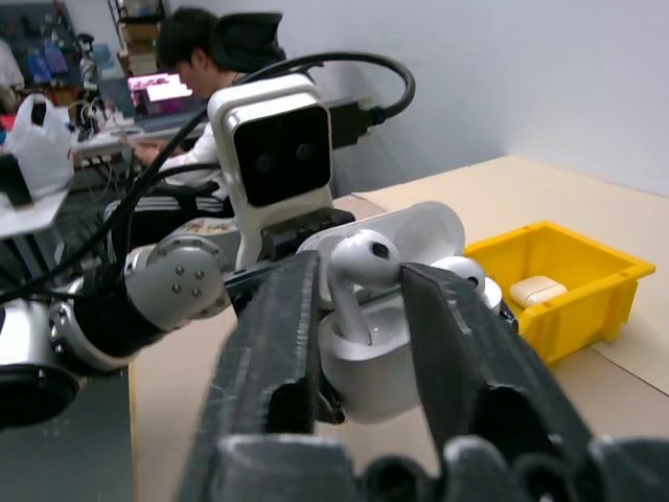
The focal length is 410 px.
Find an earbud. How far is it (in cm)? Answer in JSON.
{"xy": [366, 258], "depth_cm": 10.2}
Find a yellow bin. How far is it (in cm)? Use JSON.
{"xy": [539, 241], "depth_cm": 41.9}
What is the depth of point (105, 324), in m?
0.259
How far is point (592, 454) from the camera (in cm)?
5.0
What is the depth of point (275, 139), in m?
0.167
